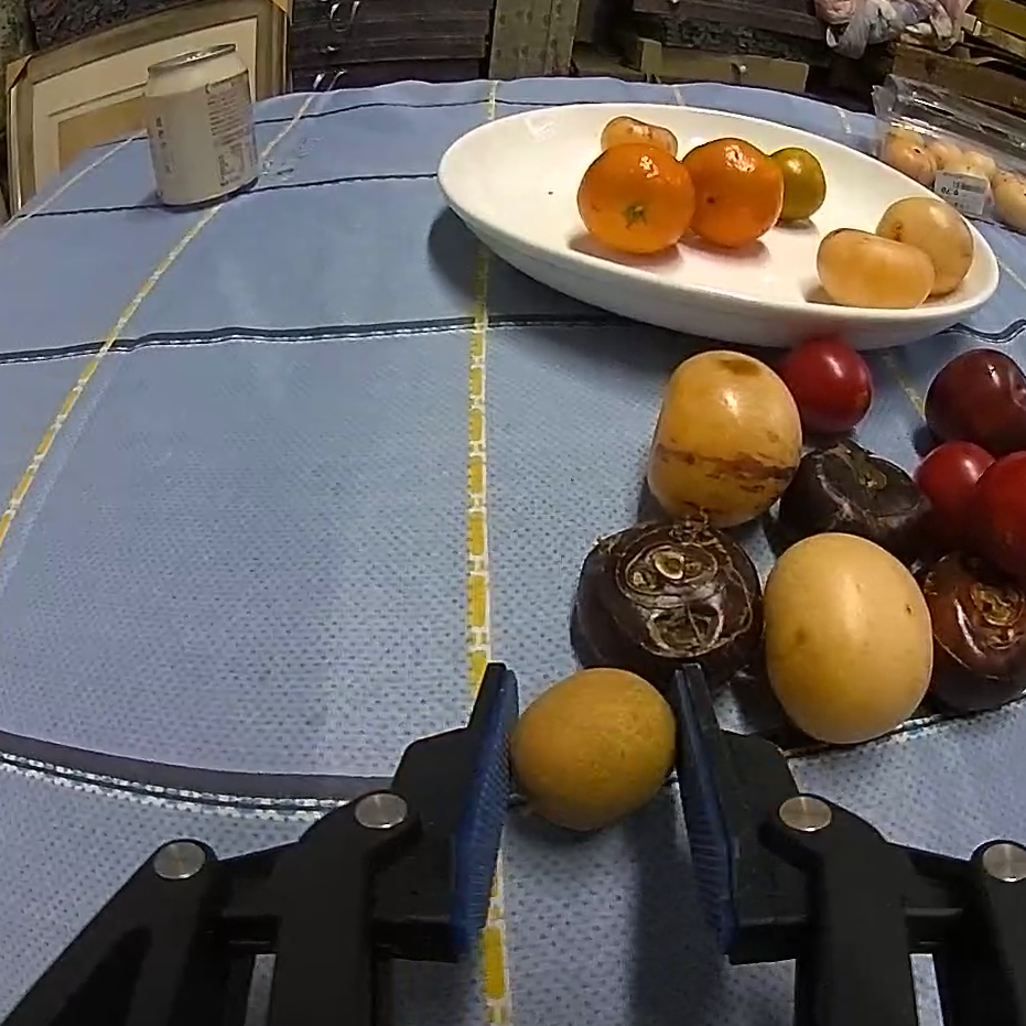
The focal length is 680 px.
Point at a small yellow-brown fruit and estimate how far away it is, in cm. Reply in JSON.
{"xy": [594, 744], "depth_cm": 10.3}
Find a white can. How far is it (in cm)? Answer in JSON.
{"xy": [196, 97], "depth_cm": 26.7}
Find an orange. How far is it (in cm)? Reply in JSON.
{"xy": [637, 196], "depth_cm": 24.0}
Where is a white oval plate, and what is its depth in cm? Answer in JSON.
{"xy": [509, 176], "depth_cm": 30.0}
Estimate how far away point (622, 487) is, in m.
0.188
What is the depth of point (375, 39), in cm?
101.8
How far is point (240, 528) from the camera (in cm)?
16.6
